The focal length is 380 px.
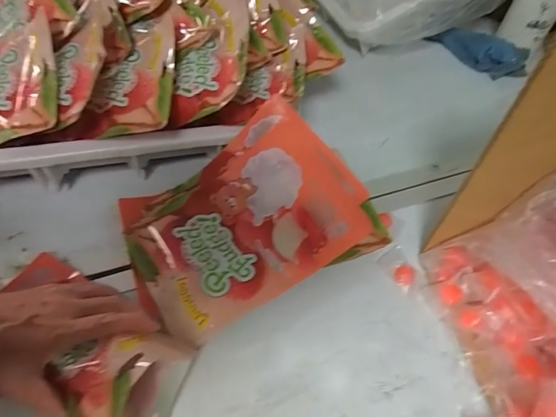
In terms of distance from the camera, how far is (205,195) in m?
0.44

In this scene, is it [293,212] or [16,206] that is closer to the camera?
[293,212]

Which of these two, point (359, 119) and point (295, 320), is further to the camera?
point (359, 119)

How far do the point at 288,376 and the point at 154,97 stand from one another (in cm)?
31.8

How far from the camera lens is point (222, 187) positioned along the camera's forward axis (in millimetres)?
440

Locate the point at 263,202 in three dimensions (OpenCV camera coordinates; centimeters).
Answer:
(-1.6, -0.7, 42.9)

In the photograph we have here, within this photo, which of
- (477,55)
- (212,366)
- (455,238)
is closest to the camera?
(212,366)

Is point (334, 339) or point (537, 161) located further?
point (334, 339)

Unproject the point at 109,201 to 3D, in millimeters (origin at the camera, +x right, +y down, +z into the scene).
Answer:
(-208, -9, 465)

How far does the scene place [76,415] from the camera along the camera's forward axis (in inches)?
11.51

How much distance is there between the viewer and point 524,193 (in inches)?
13.55

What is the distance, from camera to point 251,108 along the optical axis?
448mm

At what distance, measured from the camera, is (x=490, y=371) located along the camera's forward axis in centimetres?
35.1

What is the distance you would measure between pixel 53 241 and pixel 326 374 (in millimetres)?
338

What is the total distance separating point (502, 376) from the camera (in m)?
0.34

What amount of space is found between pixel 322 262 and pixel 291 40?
29.5 centimetres

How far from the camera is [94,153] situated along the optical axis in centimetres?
42.1

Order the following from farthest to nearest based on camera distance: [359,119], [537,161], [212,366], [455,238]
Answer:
[359,119], [455,238], [212,366], [537,161]

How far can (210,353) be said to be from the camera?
35.5cm

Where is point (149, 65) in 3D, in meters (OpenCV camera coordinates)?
(-0.150, -0.168, 0.442)

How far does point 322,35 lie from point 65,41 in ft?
1.04

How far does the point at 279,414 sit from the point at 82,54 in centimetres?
43.1

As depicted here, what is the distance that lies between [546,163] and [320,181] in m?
0.20
